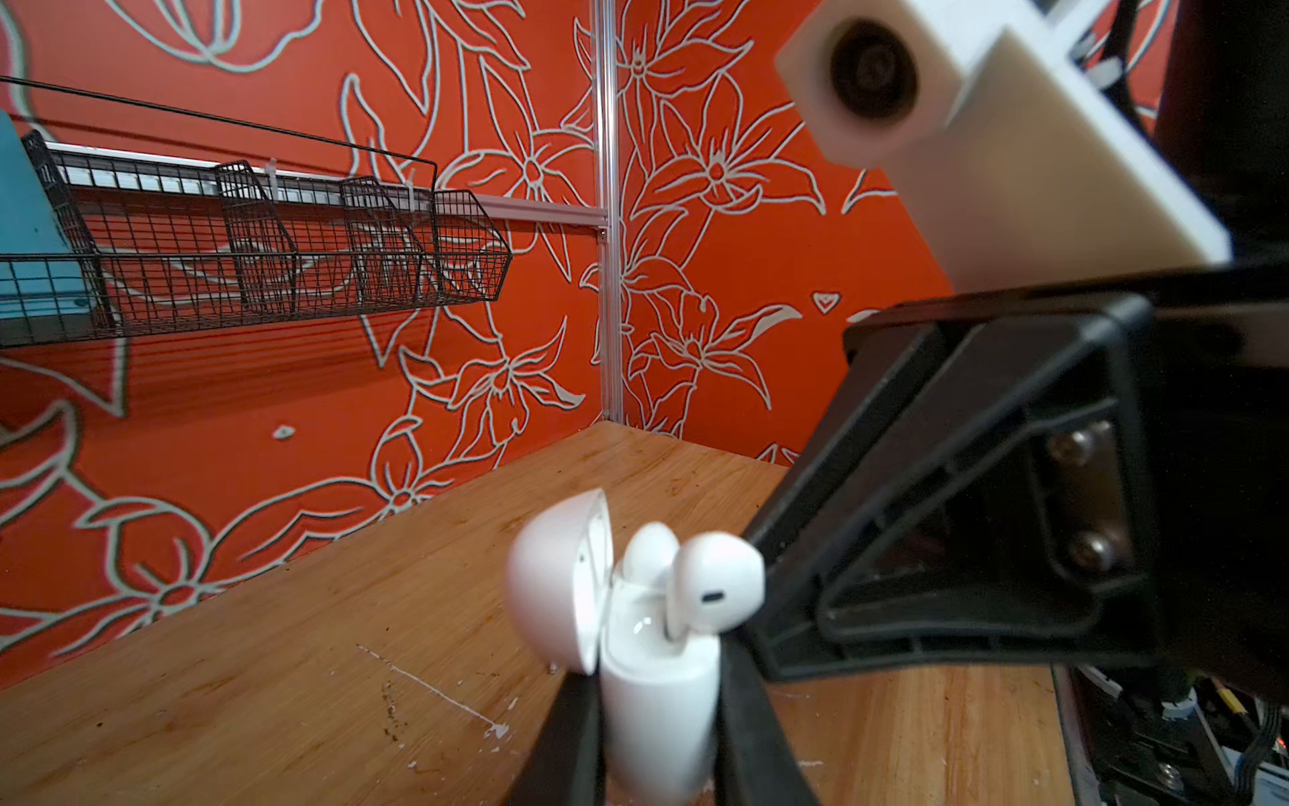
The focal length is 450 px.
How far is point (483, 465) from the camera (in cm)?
76.9
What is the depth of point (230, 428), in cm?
49.2
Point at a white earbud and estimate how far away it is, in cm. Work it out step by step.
Position in the image: (718, 566)
Edges: (666, 586), (764, 586)
Apparent span = 764 - 666 = 98 px
Actual span ≈ 1.7 cm
Distance from the camera = focal length · actual span / apparent span = 450 · 1.7 / 98 = 7.8 cm
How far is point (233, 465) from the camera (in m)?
0.497
